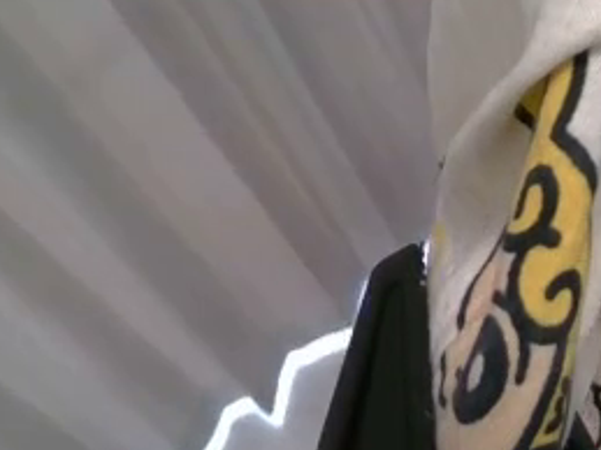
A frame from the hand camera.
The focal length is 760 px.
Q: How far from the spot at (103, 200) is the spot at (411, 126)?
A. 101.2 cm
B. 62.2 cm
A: B
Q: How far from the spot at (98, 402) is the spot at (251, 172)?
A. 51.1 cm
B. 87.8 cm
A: A
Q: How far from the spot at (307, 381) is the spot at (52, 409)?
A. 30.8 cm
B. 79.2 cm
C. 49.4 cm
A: C
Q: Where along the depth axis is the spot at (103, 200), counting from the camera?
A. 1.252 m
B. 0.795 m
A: A
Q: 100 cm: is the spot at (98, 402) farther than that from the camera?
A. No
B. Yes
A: B
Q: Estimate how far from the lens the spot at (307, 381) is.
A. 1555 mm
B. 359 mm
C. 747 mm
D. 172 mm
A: A
